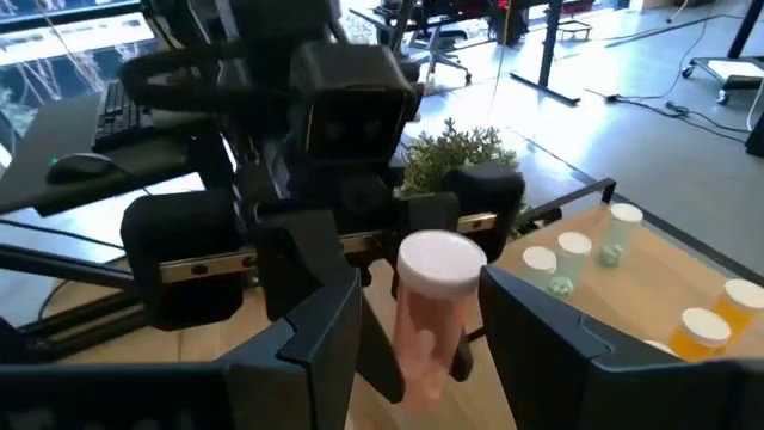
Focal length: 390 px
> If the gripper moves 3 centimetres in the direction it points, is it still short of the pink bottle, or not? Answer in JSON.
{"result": false}
